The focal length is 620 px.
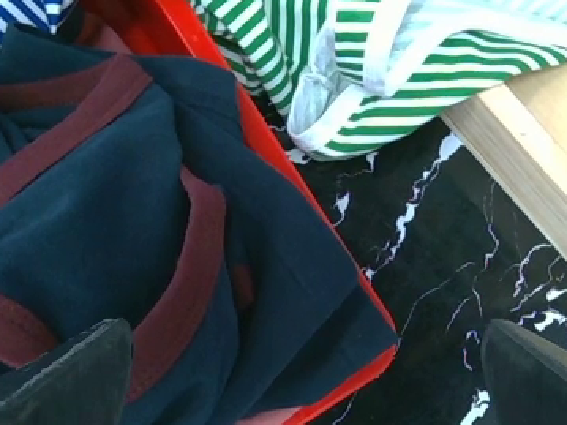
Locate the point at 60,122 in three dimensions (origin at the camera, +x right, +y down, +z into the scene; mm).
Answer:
(-85, -34, 243)

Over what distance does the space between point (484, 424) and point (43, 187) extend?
27.6 centimetres

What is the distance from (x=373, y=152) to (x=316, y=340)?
16.4 centimetres

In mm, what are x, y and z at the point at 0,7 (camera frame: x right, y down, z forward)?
(-122, -88, 277)

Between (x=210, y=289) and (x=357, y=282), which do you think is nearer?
(x=210, y=289)

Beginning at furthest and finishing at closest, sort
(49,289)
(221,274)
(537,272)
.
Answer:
(537,272), (221,274), (49,289)

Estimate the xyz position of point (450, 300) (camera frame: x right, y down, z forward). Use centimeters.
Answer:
(10.1, 5.3, 36.6)

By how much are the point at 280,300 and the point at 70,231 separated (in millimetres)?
81

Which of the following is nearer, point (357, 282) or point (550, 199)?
point (357, 282)

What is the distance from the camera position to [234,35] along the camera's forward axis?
33.9 cm

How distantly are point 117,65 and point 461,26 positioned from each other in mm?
186

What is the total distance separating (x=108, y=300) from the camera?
20.4 centimetres

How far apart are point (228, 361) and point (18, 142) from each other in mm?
117

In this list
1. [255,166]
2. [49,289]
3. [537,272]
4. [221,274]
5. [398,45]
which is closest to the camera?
[49,289]

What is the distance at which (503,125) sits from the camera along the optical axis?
1.105ft

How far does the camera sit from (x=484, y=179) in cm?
38.3

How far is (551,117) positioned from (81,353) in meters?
0.348

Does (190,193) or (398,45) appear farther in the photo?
(398,45)

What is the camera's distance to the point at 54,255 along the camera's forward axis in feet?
0.633

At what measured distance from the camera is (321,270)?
0.780 ft

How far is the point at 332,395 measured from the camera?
276mm

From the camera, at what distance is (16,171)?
22.9 cm

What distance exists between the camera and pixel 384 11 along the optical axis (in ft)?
0.915
